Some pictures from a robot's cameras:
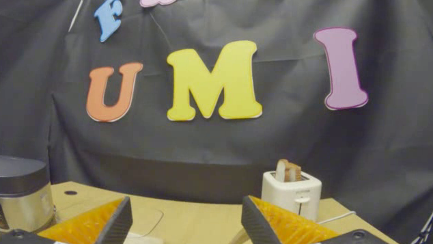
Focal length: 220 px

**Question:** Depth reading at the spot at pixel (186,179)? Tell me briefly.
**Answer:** 78.3 centimeters or so.

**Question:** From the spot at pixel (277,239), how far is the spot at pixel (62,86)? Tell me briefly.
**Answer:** Close to 131.6 centimeters.

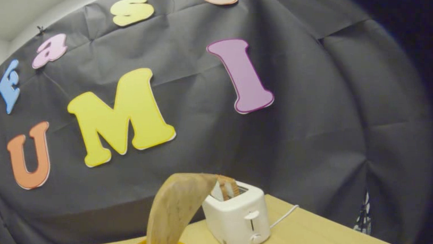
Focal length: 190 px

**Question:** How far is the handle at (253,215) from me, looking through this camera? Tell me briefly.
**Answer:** About 37.1 centimeters.

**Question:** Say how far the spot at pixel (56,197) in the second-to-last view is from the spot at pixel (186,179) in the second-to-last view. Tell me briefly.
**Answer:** 53.1 centimeters or so.

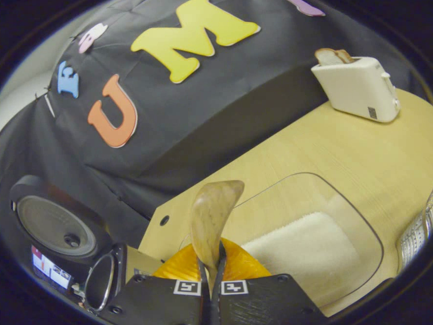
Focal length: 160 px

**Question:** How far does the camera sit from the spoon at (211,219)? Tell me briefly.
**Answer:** About 9.2 centimeters from the camera.

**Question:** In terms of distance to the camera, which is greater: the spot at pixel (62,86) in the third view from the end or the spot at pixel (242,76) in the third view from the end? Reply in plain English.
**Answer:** The spot at pixel (62,86) in the third view from the end.

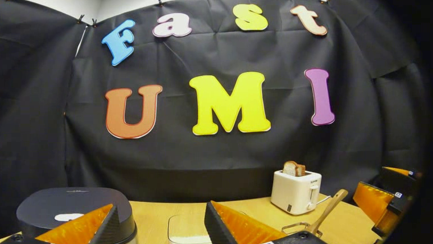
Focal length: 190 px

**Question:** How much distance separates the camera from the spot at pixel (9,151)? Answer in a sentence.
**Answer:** The spot at pixel (9,151) sits about 39.7 centimeters away.

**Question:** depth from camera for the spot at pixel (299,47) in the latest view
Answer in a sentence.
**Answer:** The camera is 74.0 centimeters from the spot at pixel (299,47) in the latest view.

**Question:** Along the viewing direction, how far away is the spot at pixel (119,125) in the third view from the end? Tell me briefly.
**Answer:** Depth: 56.5 centimeters.

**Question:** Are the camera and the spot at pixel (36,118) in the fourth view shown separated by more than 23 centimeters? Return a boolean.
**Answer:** True

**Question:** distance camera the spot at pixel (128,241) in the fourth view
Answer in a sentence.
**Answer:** I'd estimate 18.8 centimeters.

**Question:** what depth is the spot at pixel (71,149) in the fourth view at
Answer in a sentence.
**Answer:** It's 70.7 centimeters away.

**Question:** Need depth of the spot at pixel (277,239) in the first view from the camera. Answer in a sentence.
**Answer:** I'd estimate 9.3 centimeters.

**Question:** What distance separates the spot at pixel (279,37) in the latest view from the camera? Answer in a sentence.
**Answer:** I'd say 76.4 centimeters.

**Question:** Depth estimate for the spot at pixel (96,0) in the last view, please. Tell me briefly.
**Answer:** Roughly 122.5 centimeters from the viewpoint.

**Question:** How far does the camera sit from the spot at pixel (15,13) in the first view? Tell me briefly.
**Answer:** About 66.3 centimeters.

